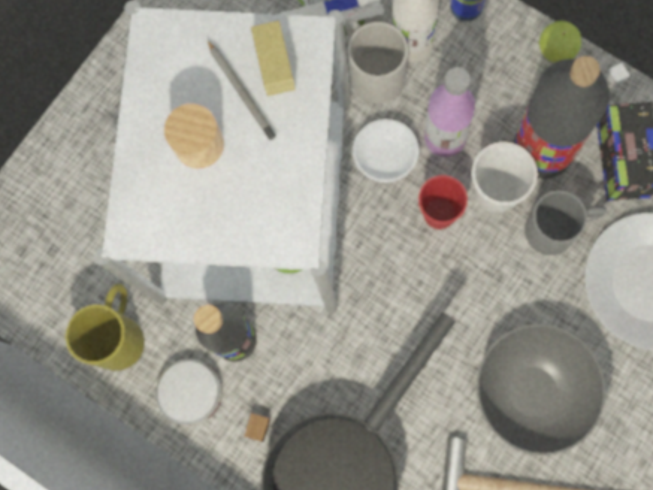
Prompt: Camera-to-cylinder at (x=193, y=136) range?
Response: Roughly 1.07 m

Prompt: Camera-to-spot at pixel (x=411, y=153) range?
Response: Roughly 1.41 m

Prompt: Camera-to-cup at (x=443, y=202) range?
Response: Roughly 1.40 m

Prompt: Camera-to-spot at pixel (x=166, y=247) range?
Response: Roughly 1.10 m

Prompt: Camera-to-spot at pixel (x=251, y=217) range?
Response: Roughly 1.10 m

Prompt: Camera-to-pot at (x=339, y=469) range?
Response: Roughly 1.34 m

